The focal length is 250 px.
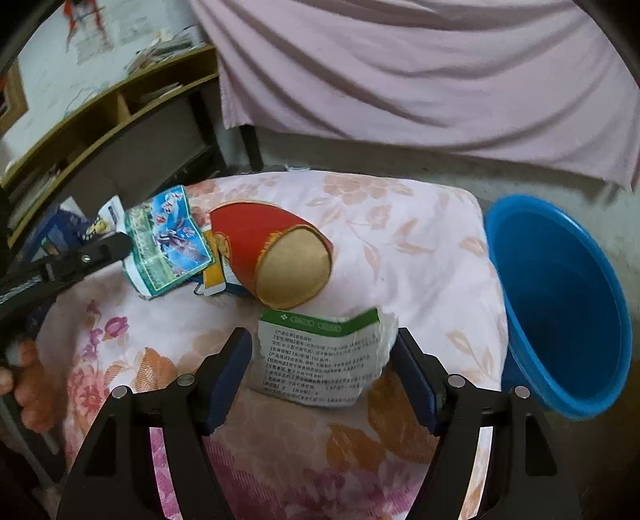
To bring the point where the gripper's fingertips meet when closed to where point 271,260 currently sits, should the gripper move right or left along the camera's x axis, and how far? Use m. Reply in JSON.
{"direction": "left", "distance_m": 0.024}

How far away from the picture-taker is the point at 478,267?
133mm

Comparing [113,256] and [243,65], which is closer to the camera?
[113,256]

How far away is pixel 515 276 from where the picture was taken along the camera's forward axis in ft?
0.98

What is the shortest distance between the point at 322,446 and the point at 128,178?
122.9cm

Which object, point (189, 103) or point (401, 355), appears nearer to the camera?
point (401, 355)

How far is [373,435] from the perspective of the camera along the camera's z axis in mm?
89

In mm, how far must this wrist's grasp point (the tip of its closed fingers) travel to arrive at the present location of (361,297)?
34

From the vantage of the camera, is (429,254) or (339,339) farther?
(429,254)

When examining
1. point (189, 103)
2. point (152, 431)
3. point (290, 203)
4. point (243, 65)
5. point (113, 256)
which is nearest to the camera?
point (152, 431)

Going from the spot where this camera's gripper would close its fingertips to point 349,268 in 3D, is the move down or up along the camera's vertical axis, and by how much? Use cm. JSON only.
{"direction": "up", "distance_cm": 3.5}

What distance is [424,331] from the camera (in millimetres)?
118

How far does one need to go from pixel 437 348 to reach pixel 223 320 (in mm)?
126

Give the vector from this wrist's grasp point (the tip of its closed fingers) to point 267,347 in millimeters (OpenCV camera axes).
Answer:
(-26, 3, -14)

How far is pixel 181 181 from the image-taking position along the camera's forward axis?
1.06m

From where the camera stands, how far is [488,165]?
2.418 ft

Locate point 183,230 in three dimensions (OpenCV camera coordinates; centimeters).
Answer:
(-9.7, -2.6, 16.0)

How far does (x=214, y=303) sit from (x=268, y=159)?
1190 millimetres

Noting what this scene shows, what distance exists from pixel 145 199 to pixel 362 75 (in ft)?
3.52

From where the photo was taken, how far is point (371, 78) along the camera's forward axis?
2.000 ft

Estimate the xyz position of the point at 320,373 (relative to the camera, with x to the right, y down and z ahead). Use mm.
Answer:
(1, 49, 105)

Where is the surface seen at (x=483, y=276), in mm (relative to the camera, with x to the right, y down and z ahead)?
(104, 6, 129)

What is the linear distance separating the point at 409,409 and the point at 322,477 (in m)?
0.05

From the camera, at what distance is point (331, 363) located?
105mm

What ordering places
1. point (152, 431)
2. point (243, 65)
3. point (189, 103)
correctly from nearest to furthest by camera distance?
point (152, 431) < point (243, 65) < point (189, 103)

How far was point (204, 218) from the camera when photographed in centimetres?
21.3

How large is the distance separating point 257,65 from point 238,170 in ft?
2.14
